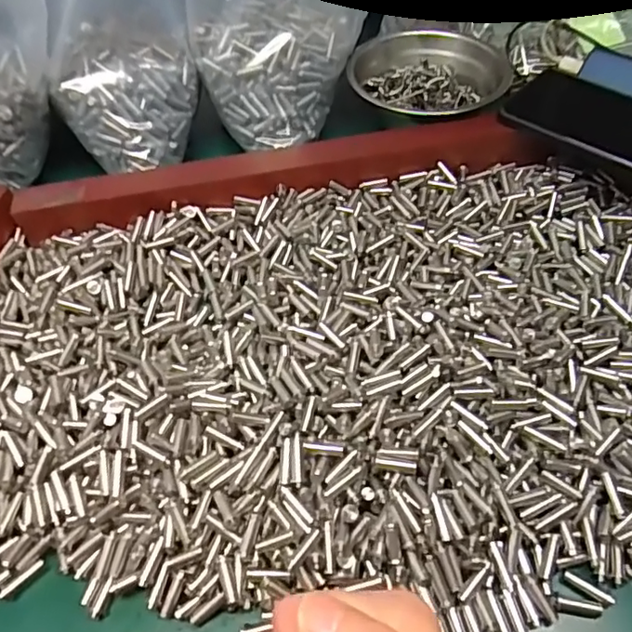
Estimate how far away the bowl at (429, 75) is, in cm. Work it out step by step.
Edge pixels: (346, 75), (513, 75)
Physical size ≈ 13.7 cm
Size in pixels = 513 - 346 = 167 px
Focal length ≈ 550 px
Depth = focal length * physical size / size in pixels = 550 * 13.7 / 167 = 45.1 cm
